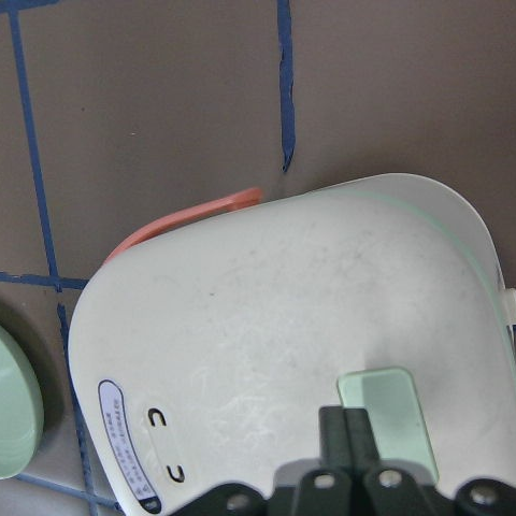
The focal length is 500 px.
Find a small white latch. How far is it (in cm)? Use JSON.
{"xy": [515, 312], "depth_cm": 24.5}
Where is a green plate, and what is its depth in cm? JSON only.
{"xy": [1, 409], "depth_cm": 53.5}
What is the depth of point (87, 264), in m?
0.445
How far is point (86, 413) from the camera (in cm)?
21.6
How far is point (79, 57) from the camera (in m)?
0.394
